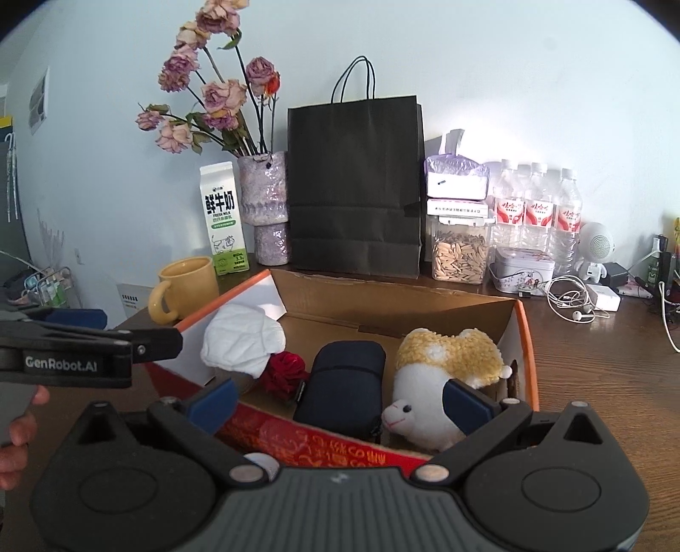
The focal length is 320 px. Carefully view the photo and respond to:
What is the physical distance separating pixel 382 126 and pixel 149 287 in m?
1.006

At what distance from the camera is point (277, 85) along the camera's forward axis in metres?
0.393

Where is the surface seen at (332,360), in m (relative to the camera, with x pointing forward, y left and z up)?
(0.301, 0.008, -0.052)

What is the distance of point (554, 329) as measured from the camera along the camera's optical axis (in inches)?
14.89

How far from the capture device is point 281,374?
0.286m

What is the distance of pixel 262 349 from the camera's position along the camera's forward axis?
286 millimetres

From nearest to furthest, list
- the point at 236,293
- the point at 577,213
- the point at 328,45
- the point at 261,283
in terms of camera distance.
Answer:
the point at 236,293
the point at 261,283
the point at 577,213
the point at 328,45

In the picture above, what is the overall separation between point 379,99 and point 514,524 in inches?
22.44

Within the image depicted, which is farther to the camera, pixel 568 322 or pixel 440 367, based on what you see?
pixel 568 322

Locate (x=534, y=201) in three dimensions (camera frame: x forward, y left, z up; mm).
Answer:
(488, -362, 196)

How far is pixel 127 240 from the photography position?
995 mm

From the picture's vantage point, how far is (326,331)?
41.3 cm

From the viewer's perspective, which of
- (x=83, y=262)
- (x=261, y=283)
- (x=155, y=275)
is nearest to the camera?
(x=261, y=283)

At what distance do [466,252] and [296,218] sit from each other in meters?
0.325

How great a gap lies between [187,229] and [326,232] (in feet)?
1.698

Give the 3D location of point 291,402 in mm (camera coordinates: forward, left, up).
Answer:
(290, 46, -91)

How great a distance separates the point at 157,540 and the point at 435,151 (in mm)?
655

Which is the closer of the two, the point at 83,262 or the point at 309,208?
the point at 309,208

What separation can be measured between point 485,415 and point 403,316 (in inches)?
11.39

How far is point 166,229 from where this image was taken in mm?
895

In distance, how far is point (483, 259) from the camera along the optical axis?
50.2 centimetres

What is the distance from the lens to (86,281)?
127.0 cm

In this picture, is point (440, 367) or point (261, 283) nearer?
point (440, 367)
